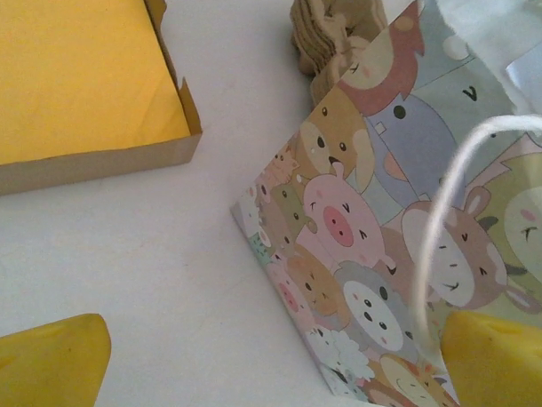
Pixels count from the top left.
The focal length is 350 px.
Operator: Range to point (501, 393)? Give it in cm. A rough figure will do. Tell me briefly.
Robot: 7 cm, roughly.
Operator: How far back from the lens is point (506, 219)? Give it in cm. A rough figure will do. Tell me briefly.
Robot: Approximately 14 cm.
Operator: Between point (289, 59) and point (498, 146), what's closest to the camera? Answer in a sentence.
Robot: Point (498, 146) is closer.
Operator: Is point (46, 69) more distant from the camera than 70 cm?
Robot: No.
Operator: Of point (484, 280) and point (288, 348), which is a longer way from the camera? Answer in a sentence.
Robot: Point (288, 348) is further.
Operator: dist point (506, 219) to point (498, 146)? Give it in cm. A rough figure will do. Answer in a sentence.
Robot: The distance is about 3 cm.
